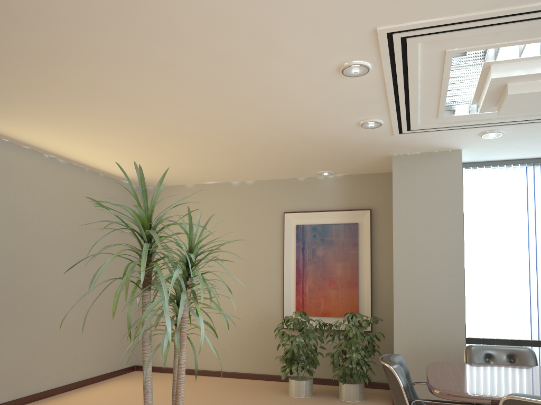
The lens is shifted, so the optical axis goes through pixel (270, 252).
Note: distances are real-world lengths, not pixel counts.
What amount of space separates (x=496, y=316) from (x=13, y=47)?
5819 mm

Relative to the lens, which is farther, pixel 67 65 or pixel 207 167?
pixel 207 167

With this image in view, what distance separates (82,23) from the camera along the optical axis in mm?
2869

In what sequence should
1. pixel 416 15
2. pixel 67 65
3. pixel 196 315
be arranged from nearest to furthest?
1. pixel 196 315
2. pixel 416 15
3. pixel 67 65

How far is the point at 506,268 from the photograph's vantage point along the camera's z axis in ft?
19.5

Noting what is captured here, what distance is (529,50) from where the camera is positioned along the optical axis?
10.6 feet

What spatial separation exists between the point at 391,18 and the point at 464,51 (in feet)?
2.27

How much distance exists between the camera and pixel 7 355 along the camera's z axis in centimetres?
526

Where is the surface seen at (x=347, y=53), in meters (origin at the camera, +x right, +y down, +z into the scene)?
(0.53, -1.37, 3.21)

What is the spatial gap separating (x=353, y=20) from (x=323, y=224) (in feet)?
13.6

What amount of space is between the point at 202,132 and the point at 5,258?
105 inches

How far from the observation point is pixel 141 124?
4692 mm

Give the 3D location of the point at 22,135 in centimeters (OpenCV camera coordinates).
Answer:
(-271, -127, 510)

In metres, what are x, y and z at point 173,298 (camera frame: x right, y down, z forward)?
(-0.52, 0.25, 2.48)

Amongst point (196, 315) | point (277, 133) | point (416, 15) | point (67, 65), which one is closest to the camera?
point (196, 315)

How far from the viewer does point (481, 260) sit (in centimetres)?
602

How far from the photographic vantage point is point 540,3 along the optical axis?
2.62m

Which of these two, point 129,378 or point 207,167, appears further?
point 129,378

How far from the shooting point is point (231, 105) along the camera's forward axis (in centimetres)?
417

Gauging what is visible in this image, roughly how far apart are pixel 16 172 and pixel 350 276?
4.46 m

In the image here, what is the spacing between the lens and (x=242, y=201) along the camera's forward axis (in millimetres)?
7264

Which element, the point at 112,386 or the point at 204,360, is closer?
the point at 112,386

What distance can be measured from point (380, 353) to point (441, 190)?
7.11 feet
